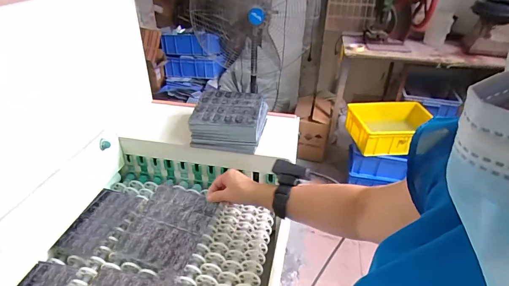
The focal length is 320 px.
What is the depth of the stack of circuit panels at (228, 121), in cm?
80.9
